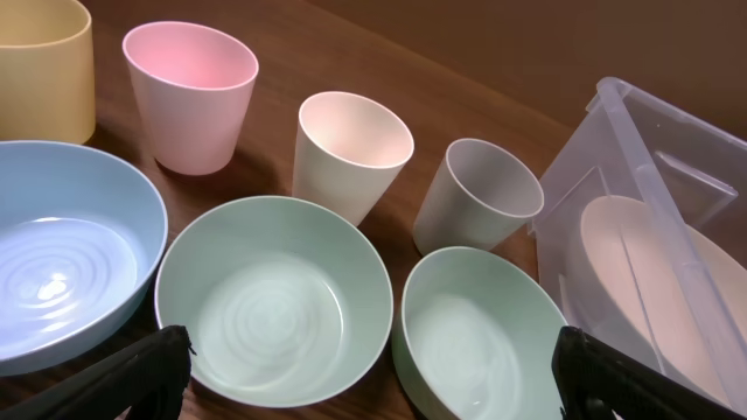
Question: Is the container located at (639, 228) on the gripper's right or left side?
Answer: right

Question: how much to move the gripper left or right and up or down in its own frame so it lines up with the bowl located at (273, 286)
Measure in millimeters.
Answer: left: 64 mm and down: 78 mm

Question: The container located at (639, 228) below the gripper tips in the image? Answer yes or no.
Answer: no

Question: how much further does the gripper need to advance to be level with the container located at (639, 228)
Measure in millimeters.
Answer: 134 mm

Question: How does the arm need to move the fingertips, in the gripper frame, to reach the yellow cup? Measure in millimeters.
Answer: left: 192 mm, up: 28 mm and forward: 154 mm

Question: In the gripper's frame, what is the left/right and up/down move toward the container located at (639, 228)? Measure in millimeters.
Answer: right: 164 mm and down: 40 mm

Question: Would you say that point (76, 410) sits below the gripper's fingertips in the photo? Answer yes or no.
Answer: yes

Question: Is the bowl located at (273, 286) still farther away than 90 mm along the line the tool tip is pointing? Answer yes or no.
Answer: yes

